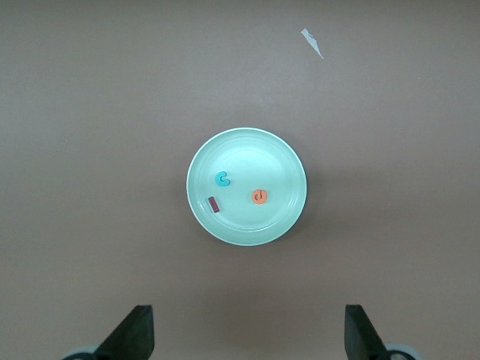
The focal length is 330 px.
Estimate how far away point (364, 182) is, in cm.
55.6
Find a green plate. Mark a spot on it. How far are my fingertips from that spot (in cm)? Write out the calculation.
Where the fingertips would meet: pixel (250, 312), depth: about 16.4 cm
Green plate: pixel (257, 160), depth: about 54.4 cm
Forward = object depth - fingertip depth = 54.4 - 16.4 = 38.0 cm
Right of the fingertips: about -1.2 cm
Down from the fingertips: about -11.0 cm
Distance = sqrt(forward^2 + right^2 + down^2) = sqrt(38.0^2 + (-1.2)^2 + (-11.0)^2) = 39.6 cm
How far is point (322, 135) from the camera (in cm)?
54.3
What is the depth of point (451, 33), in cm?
50.9
